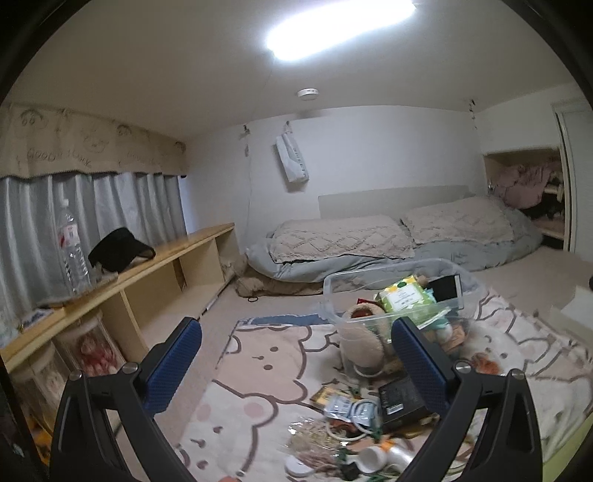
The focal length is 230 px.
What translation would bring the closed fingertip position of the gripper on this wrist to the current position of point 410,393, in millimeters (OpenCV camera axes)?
(199, 205, 172)

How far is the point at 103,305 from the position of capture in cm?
43.5

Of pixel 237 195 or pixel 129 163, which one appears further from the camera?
pixel 237 195

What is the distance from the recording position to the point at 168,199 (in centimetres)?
110.8

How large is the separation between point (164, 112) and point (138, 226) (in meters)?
0.519

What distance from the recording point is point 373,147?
1.177 metres

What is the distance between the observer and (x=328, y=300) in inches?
18.47

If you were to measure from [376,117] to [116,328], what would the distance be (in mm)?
1561

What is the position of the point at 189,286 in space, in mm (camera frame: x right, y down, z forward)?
(-547, 162, 1092)

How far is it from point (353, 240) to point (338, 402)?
0.735 metres

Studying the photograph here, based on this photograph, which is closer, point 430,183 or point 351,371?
point 351,371

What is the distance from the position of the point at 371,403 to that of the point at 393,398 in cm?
4.8

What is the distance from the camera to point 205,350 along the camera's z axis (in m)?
0.599

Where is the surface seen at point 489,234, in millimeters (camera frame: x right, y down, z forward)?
(930, -98, 793)

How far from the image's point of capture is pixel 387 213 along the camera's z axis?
49.53 inches

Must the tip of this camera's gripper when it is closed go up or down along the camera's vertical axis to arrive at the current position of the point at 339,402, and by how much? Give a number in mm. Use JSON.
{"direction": "down", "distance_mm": 240}

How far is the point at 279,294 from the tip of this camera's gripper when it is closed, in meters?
0.859

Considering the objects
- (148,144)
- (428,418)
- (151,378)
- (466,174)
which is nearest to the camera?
(151,378)

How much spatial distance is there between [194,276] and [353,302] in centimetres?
83.4

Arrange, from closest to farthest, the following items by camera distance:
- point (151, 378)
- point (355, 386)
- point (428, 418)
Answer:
point (151, 378) < point (428, 418) < point (355, 386)

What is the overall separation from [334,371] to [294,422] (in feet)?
0.570

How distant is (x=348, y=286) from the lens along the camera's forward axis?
59.7 centimetres

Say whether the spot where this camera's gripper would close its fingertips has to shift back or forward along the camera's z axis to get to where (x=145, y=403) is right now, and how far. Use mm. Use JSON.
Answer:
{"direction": "back", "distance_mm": 77}

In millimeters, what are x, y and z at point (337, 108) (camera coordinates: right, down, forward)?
(251, -870, 1135)

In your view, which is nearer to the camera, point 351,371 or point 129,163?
point 351,371

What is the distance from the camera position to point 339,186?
4.137 feet

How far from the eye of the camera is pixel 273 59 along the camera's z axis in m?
0.554
